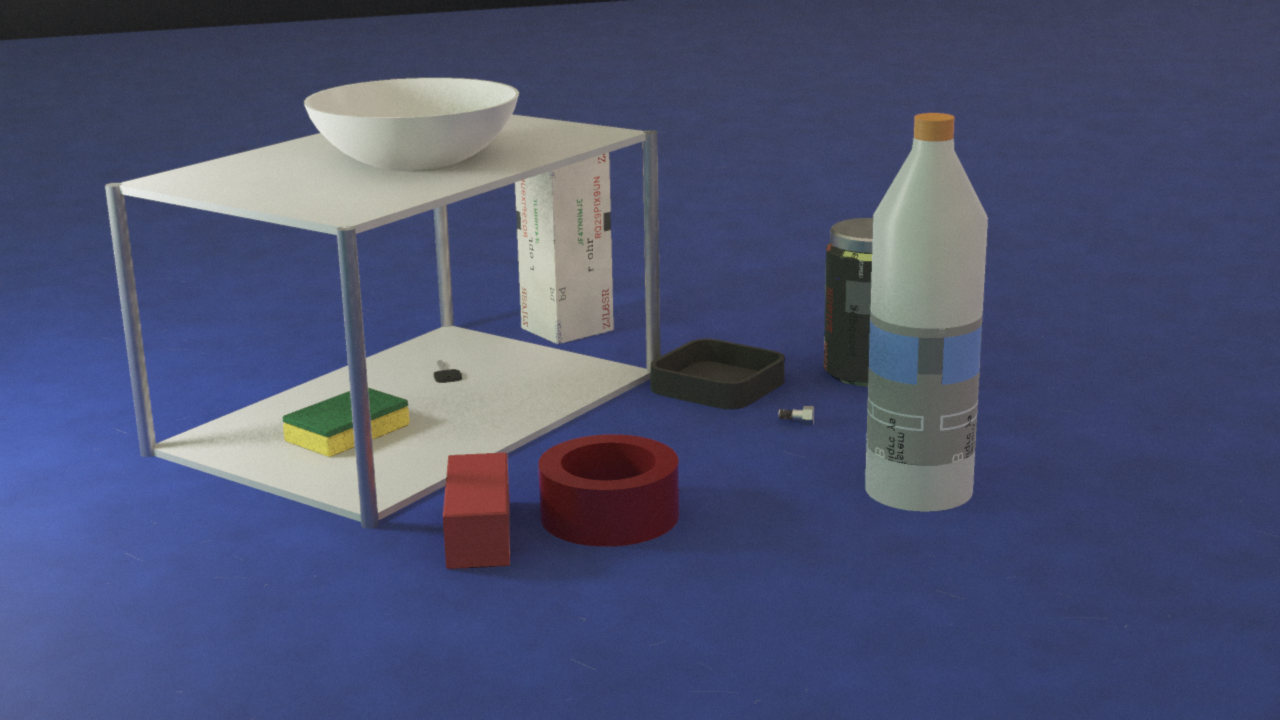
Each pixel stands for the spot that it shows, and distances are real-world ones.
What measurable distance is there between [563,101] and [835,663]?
6.665 feet

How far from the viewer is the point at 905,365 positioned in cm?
128.1

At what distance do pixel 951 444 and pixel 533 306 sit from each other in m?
0.582

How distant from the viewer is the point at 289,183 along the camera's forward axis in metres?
1.370

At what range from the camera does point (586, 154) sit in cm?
146.4

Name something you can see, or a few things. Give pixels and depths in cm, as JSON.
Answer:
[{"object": "bolt", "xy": [799, 415], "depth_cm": 149.3}, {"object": "key", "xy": [446, 374], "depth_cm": 160.9}]

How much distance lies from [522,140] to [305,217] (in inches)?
12.06

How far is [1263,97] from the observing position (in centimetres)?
290.7

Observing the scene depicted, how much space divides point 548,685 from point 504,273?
0.952 meters

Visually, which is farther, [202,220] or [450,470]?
[202,220]

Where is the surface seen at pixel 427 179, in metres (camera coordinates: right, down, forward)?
(-0.178, -0.151, 1.374)

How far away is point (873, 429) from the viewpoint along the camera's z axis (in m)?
1.325

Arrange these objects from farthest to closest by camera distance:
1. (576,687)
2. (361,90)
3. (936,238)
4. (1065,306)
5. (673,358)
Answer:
(1065,306), (673,358), (361,90), (936,238), (576,687)

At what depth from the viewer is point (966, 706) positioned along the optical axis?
104.3 centimetres

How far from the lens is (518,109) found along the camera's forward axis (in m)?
2.930

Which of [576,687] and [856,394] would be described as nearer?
[576,687]

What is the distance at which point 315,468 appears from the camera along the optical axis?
4.612 ft

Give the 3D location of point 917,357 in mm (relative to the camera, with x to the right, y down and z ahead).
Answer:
(216, -2, 1275)
